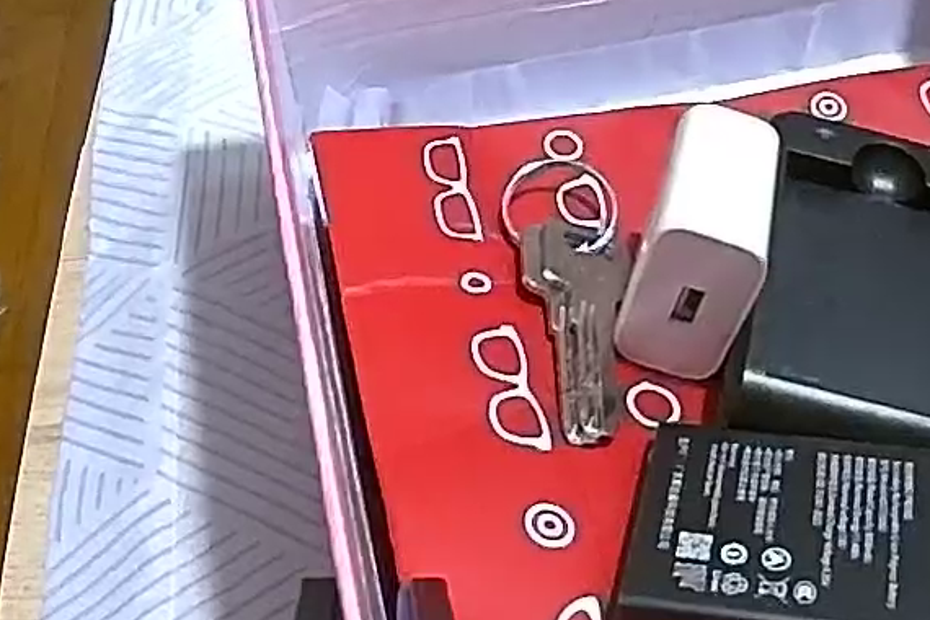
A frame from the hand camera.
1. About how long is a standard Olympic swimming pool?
An Olympic swimming pool is 50 metres long.
2. How long is the white charger at (699, 263) at its longest point? Reply in plain English.
About 57 mm.
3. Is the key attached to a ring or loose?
Attached to a ring
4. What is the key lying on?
The key is lying on a red sheet with white drawings.
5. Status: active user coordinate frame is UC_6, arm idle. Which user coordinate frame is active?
The active user coordinate frame is UC_6.
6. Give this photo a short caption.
Small items in a red-lined bin
